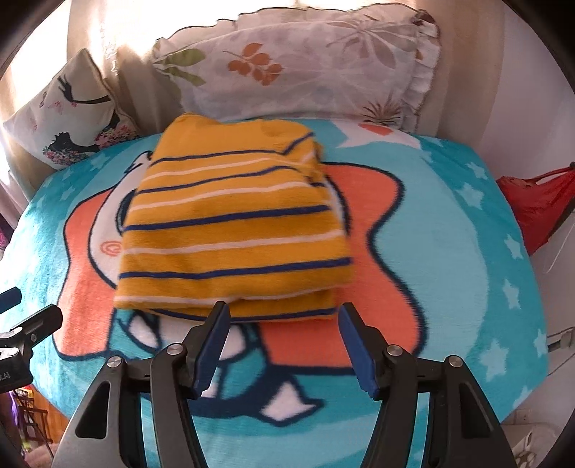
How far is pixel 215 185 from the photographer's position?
169mm

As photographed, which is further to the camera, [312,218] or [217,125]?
[217,125]

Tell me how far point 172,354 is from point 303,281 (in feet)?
0.31

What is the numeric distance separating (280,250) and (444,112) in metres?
0.43

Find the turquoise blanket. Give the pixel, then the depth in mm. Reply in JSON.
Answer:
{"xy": [467, 252], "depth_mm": 195}

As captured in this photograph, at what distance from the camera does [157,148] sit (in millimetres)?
217

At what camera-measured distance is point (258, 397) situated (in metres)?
0.14

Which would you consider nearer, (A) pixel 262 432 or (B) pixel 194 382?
(B) pixel 194 382

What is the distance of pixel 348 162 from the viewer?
0.887ft

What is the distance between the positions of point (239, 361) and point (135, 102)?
0.51 m

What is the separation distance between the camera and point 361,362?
0.07m

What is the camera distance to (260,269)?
148mm

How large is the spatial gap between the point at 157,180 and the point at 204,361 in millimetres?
181

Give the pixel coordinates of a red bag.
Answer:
[539, 205]

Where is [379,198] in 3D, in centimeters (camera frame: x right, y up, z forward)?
(11.1, 5.7, 23.5)

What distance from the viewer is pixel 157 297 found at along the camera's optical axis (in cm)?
15.1

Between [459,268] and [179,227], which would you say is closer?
[179,227]

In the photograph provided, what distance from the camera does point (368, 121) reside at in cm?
33.6

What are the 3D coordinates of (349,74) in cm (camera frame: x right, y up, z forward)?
(9.9, 26.3, 24.8)
